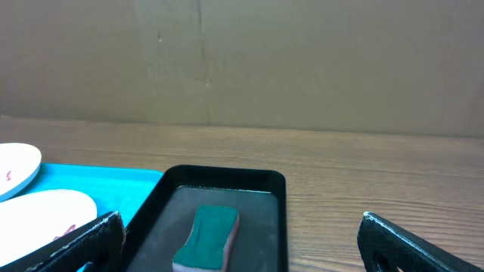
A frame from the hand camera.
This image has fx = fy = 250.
> Do you need to move left to be aligned with the white plate @ <42, 214>? Yes or no?
yes
> How far in front of the end effector tip, along its axis, is the sponge? No need to be exact. Tell me briefly.
Close to 109 millimetres.
> Estimate the left/right move needed to align the gripper with the sponge. No need to be exact. Tell me briefly.
Maybe 40 millimetres to the left.
> What forward advance puts the fingertips level with the white plate @ <42, 214>? No need to be exact. Tell me briefly.
Close to 196 millimetres.
> Using the camera on the wrist, should the hand be nudged up or down to point right at the sponge? Tell me briefly.
Move down in the image.
